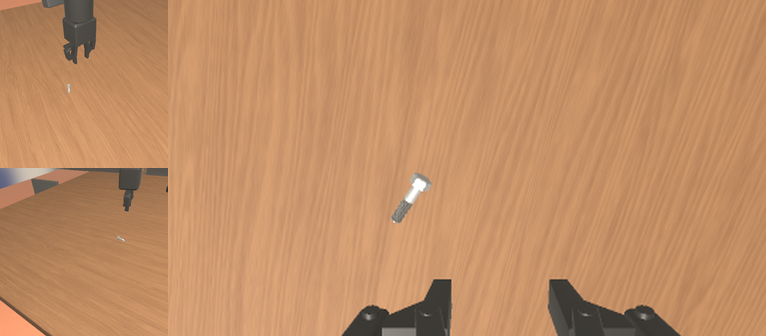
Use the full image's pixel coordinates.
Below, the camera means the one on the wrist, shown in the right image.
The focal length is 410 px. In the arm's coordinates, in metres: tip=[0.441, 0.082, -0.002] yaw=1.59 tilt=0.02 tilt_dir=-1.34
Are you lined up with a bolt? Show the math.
Bolt: pixel (411, 196)
Spot straight below the gripper: (490, 209)
Offset right in the image ≈ -0.041 m
Offset up in the image ≈ 0.010 m
Image right, in the arm's axes = (cos(yaw), sin(yaw)) = (cos(1.59), sin(1.59)) = (-0.019, 1.000)
Image up, in the arm's axes = (-sin(yaw), cos(yaw)) = (-1.000, -0.019)
Move = offset right × image right + offset up × image up = -0.041 × (-0.019, 1.000) + 0.010 × (-1.000, -0.019) = (-0.009, -0.041) m
New position = tip + move = (0.441, 0.082) + (-0.009, -0.041) = (0.432, 0.041) m
Length of the move = √((-0.009)² + (-0.041)²) = 0.042 m
Lined up (within 0.02 m)? 0.042 ≥ 0.02, so no
